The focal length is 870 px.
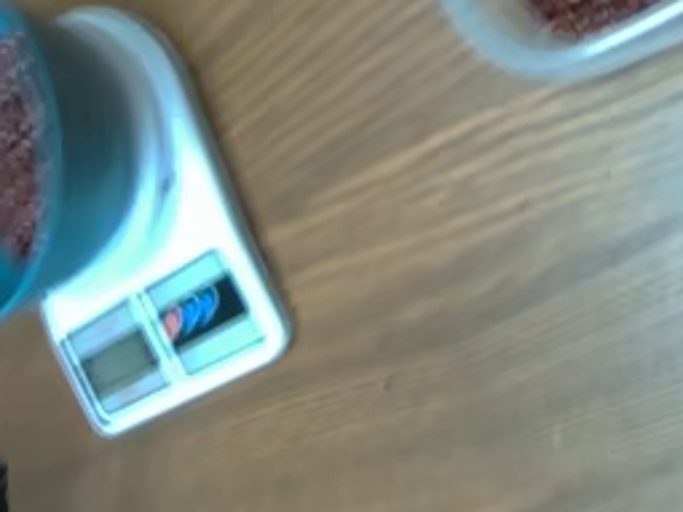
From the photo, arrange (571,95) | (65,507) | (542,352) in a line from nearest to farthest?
(571,95)
(542,352)
(65,507)

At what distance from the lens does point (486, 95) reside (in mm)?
370

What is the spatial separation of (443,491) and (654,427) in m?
0.11

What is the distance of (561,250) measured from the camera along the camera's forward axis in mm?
361

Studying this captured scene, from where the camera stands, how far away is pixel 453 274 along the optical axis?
0.39 m

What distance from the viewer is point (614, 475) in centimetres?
36.2

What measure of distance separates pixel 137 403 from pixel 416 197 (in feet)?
0.69

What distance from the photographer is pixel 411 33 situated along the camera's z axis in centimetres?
38.7

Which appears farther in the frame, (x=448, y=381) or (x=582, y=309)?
(x=448, y=381)

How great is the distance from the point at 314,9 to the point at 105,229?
14.6 cm

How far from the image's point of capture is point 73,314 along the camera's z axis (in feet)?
1.69

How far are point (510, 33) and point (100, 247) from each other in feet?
0.79

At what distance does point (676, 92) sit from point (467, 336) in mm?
142

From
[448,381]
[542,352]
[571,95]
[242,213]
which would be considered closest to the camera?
[571,95]

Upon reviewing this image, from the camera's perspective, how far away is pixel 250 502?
0.49 m

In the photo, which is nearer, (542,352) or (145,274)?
(542,352)

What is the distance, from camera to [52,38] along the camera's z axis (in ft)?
1.32

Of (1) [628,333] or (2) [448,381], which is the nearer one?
(1) [628,333]

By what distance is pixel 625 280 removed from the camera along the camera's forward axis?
0.35 metres

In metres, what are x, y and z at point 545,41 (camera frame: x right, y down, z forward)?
(0.076, -0.079, 0.311)

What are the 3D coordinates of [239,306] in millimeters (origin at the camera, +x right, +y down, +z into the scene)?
(-49, 24, 447)

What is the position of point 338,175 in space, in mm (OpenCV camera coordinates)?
(0, -39, 422)

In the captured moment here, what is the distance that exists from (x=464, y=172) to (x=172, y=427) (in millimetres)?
238
